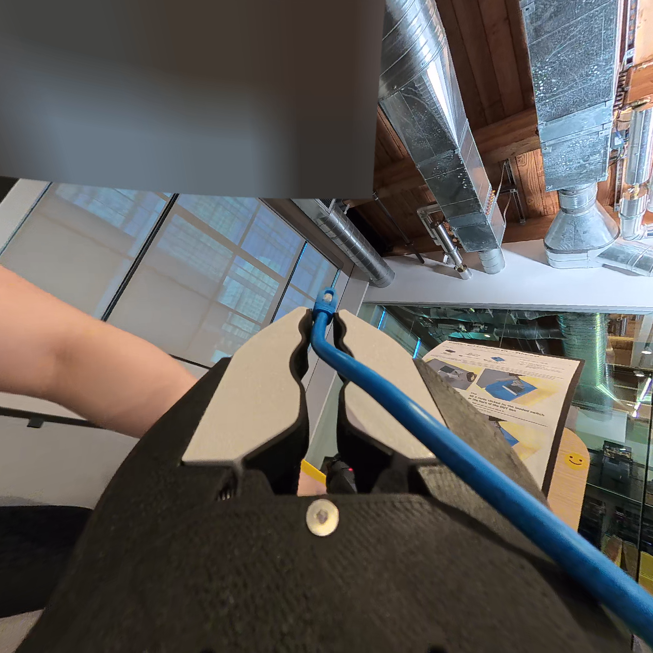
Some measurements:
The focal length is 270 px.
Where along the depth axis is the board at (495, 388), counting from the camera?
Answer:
540 millimetres
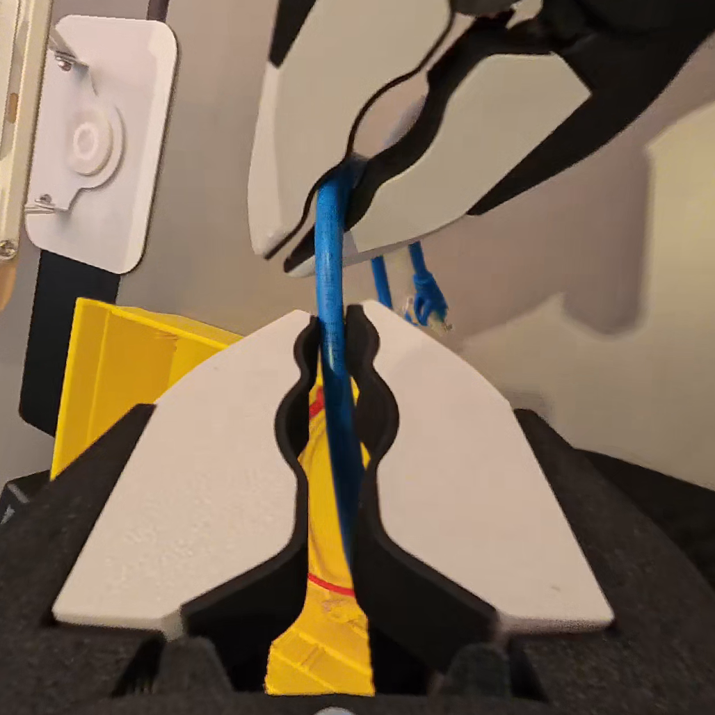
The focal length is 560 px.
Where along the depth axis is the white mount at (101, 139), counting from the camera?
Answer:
513 millimetres
